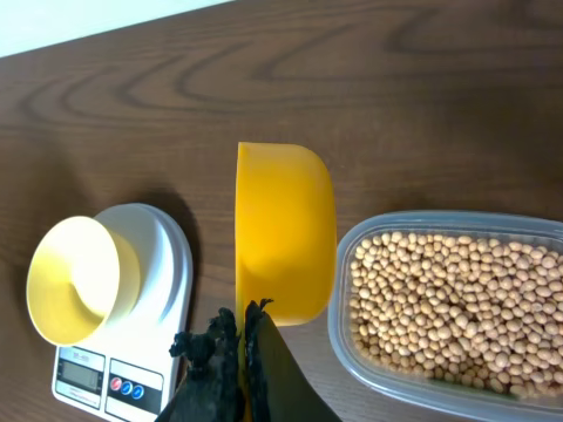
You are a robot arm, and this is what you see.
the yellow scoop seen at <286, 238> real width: 30 mm
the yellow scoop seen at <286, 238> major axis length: 55 mm
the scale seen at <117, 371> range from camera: 380 mm
